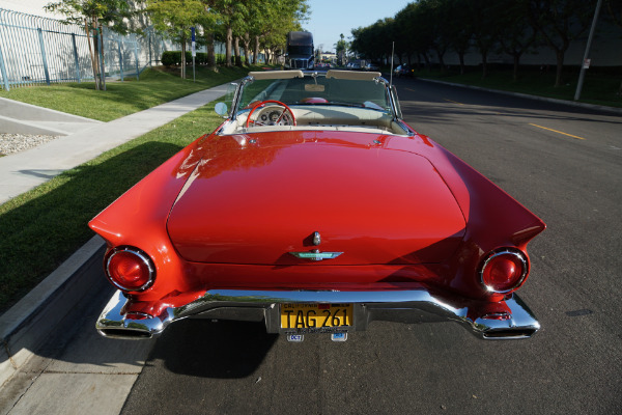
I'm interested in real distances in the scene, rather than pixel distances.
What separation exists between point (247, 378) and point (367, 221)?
1074 mm

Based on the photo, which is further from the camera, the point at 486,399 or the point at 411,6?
the point at 411,6

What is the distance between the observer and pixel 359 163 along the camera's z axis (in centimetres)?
244

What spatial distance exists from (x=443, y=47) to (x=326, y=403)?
47.0 metres

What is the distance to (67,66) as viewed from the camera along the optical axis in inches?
601

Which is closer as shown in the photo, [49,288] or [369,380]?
[369,380]

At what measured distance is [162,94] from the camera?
50.2 feet

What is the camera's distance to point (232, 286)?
1.94m

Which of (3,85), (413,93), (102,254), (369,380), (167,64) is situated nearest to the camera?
(369,380)

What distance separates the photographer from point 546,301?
2.98 m

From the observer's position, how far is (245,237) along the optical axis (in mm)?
1865

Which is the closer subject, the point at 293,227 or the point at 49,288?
the point at 293,227

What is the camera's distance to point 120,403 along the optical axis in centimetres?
207

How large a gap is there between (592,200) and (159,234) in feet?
17.3

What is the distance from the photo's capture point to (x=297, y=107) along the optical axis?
3.91 m

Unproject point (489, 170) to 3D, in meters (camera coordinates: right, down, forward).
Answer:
(2.69, -0.55, 6.44)

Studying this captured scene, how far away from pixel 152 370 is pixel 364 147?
5.84 ft

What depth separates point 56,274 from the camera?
9.39 feet

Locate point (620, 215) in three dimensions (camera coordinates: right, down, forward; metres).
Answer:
(3.42, 0.09, 4.73)

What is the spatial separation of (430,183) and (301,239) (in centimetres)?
82

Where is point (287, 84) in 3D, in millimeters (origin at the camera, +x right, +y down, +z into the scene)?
(-220, -1158, 4035)

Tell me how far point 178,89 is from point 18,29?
5940 millimetres

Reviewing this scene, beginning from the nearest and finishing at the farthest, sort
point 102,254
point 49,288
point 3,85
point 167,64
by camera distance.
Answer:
point 49,288 < point 102,254 < point 3,85 < point 167,64
